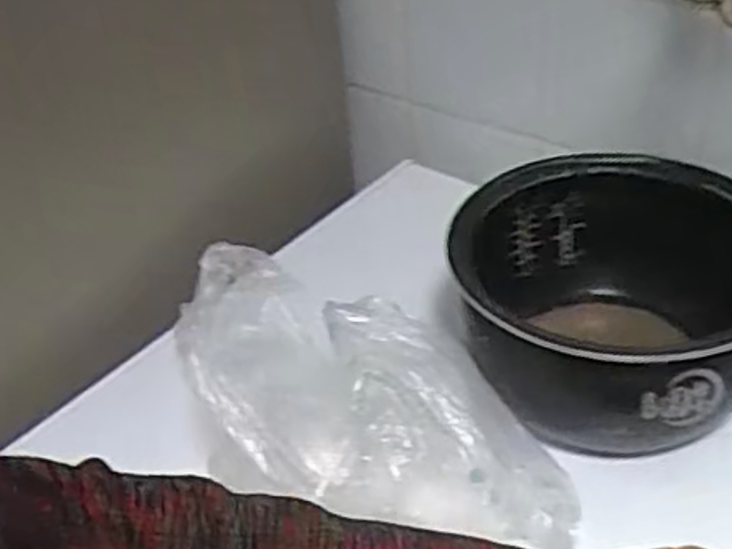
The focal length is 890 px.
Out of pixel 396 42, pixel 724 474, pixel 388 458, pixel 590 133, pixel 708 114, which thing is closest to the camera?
pixel 388 458

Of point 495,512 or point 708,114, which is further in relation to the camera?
point 708,114

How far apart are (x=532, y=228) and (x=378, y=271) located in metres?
0.17

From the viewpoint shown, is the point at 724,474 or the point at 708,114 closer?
the point at 724,474

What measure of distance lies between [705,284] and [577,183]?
12.5cm

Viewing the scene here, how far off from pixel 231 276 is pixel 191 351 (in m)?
0.07

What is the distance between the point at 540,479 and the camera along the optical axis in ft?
1.67

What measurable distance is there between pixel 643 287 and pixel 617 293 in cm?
2.1

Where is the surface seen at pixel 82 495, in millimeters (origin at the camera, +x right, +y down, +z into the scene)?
(-111, 87, 353)

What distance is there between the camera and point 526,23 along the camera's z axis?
875 millimetres

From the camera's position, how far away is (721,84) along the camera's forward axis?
0.75 m

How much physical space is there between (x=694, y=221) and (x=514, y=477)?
0.28m

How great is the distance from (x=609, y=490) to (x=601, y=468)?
2.1 cm

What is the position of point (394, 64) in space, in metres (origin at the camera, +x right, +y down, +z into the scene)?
(0.034, -0.241, 1.034)

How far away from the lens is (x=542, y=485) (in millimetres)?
507

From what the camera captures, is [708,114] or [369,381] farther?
[708,114]

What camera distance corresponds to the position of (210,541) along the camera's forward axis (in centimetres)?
36.6

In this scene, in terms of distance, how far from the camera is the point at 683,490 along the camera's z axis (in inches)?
25.55

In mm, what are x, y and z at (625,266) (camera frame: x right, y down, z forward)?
(205, -6, 699)

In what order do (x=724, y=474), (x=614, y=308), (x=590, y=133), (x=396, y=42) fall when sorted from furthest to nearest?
(x=396, y=42) > (x=590, y=133) > (x=614, y=308) > (x=724, y=474)

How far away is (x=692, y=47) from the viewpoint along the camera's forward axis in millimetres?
739

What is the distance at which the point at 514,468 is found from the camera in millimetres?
500

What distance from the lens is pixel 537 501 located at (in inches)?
19.64
